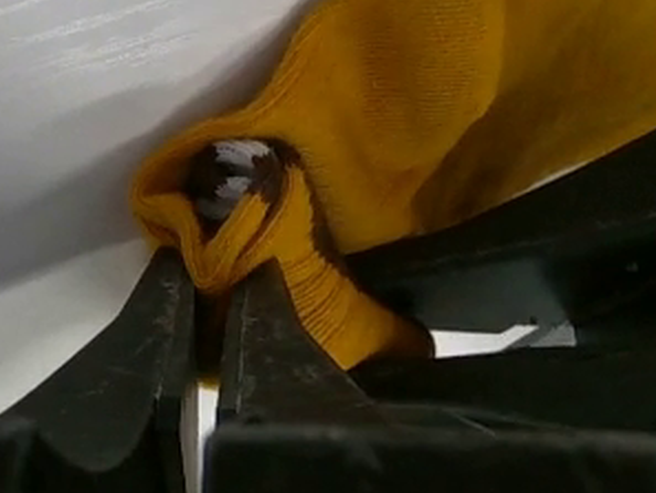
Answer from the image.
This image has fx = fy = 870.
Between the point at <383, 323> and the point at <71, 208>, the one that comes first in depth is the point at <71, 208>.
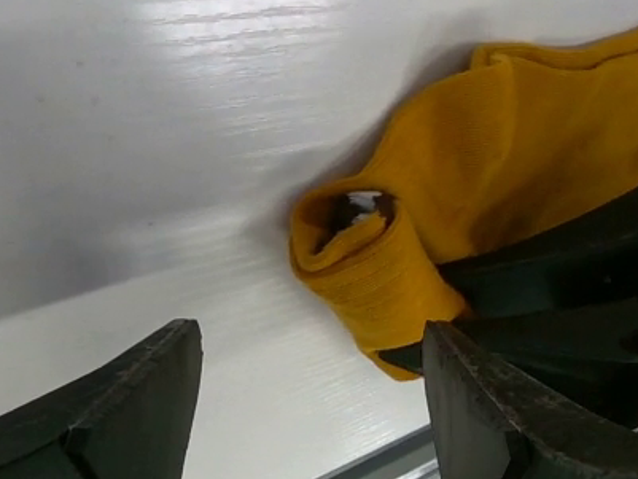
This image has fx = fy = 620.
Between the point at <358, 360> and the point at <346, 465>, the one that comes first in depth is the point at <358, 360>.
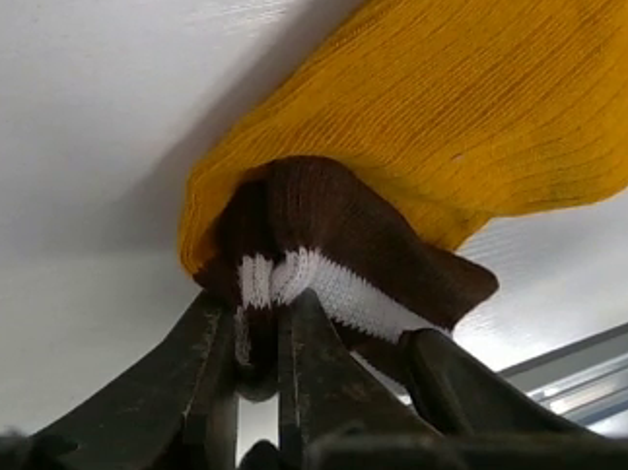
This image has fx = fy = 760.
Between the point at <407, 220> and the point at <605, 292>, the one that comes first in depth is the point at <407, 220>.
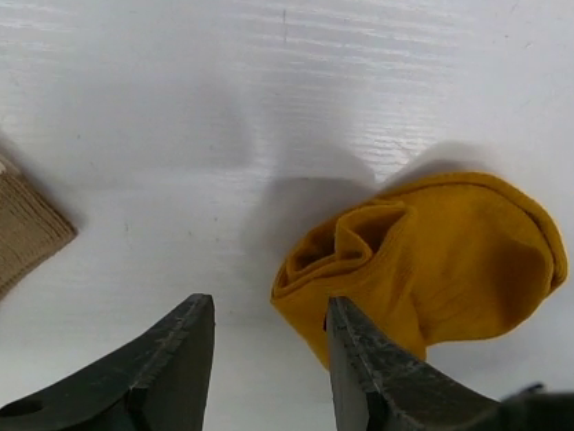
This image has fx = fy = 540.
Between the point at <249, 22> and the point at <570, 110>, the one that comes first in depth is the point at <249, 22>.
